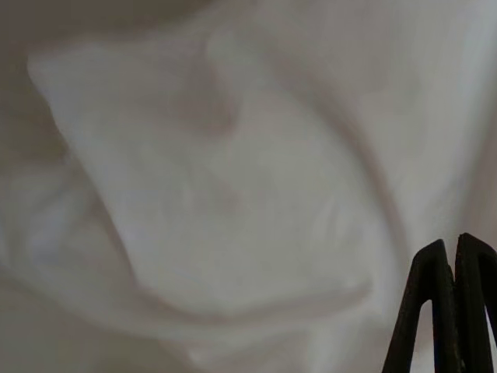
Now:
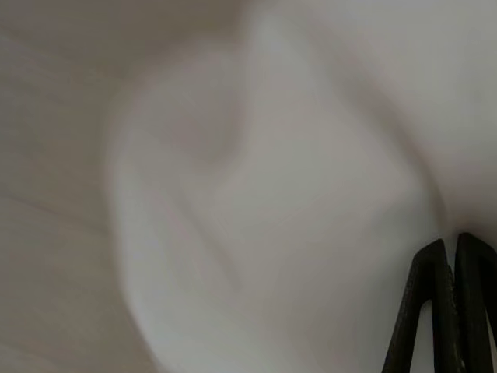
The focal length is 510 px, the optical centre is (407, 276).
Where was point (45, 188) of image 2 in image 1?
out of view
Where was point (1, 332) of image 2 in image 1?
out of view
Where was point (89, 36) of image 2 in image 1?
out of view
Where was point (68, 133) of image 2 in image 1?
out of view
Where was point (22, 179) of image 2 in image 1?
out of view
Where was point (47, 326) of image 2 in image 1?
out of view
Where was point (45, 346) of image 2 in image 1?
out of view
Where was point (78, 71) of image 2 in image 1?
out of view
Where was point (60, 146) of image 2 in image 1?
out of view
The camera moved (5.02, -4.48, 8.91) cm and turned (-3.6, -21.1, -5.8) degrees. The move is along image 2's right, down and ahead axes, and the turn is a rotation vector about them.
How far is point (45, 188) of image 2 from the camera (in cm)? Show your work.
In image 1: out of view, so can't triangulate
Estimated depth ~ 63.9 cm
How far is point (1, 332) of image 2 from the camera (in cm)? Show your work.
In image 1: out of view, so can't triangulate
Estimated depth ~ 66.9 cm
